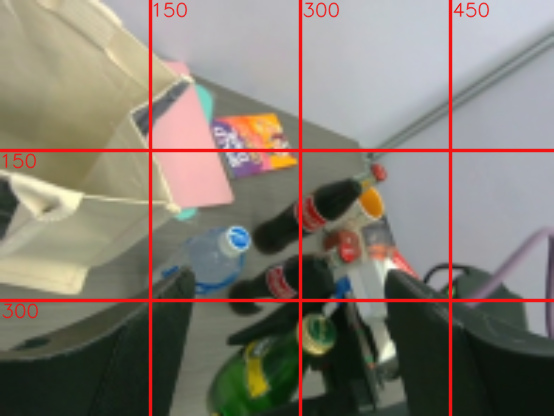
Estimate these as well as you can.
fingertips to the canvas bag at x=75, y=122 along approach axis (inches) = 9.2
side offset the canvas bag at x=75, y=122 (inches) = 8.6 to the left
